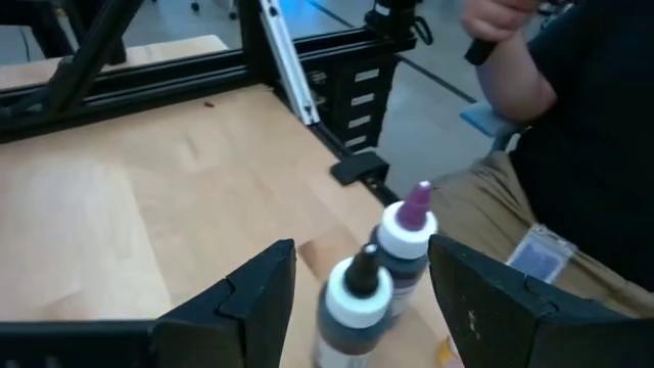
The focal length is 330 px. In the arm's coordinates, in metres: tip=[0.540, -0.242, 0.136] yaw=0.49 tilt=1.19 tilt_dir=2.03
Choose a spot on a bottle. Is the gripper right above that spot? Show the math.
Bottle: pixel (353, 316)
Where the gripper would land: (349, 296)
Offset right in the image ≈ 0.001 m
Offset up in the image ≈ -0.005 m
Image right, in the arm's axes = (cos(yaw), sin(yaw)) = (cos(0.49), sin(0.49)) = (0.882, 0.471)
Image up, in the arm's axes = (-sin(yaw), cos(yaw)) = (-0.471, 0.882)
Move = offset right × image right + offset up × image up = 0.001 × (0.882, 0.471) + (-0.005) × (-0.471, 0.882) = (0.003, -0.004) m
Goal = tip + move = (0.540, -0.242) + (0.003, -0.004) = (0.543, -0.246) m
Length of the move = √(0.003² + (-0.004)²) = 0.005 m
Lined up (within 0.02 m)? 0.005 < 0.02, so yes
